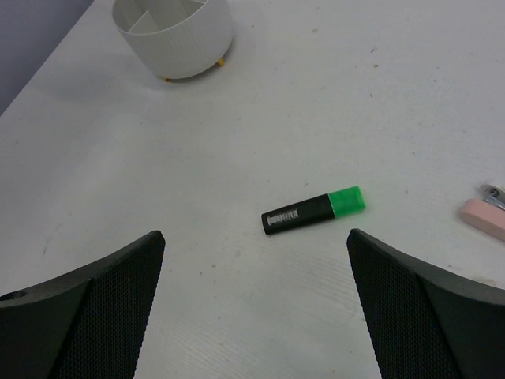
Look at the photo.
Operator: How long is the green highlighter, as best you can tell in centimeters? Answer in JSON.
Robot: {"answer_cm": 10.3}
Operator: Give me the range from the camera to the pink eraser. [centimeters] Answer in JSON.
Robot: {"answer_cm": 27.1}
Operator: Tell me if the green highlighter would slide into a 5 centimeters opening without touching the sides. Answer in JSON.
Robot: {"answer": true}
